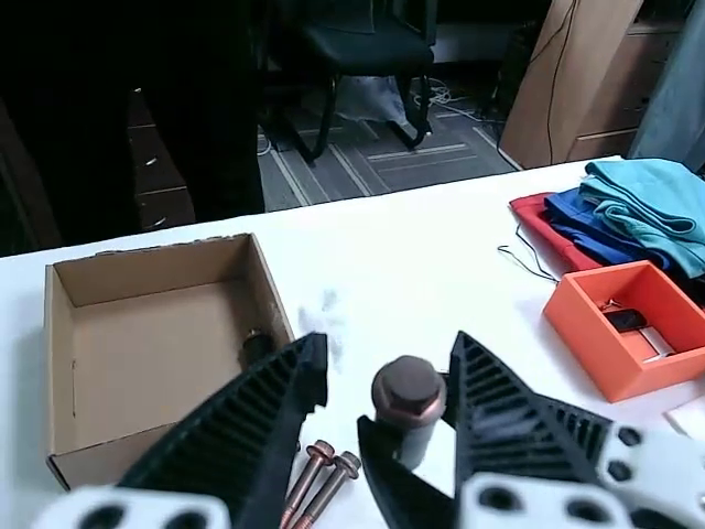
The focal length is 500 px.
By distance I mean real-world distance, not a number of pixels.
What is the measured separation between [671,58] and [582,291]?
4.577 ft

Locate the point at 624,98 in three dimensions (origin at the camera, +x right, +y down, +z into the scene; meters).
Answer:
(0.896, -0.544, 1.649)

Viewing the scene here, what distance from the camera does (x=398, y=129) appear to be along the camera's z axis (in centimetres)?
192.4

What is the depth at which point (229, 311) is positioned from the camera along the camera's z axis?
41.8 centimetres

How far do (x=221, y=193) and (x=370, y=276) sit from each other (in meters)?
0.622

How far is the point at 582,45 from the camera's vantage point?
156.3 centimetres

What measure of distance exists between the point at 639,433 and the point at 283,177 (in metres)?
1.591

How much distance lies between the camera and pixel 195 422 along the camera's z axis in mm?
94

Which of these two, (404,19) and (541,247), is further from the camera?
(404,19)

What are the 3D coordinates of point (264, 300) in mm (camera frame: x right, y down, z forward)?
(-71, 30, 401)

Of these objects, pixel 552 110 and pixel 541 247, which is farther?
pixel 552 110

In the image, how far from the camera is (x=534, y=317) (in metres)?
0.461

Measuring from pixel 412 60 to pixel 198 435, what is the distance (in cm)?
168.8

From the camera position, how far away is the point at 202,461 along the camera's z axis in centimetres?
8.6

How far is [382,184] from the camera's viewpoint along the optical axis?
66.69 inches

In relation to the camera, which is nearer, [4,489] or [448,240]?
[4,489]

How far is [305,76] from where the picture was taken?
1939mm

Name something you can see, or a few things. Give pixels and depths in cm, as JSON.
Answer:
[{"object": "tabletop", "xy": [419, 265], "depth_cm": 49.0}, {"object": "cardboard box", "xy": [166, 284], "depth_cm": 41.9}]
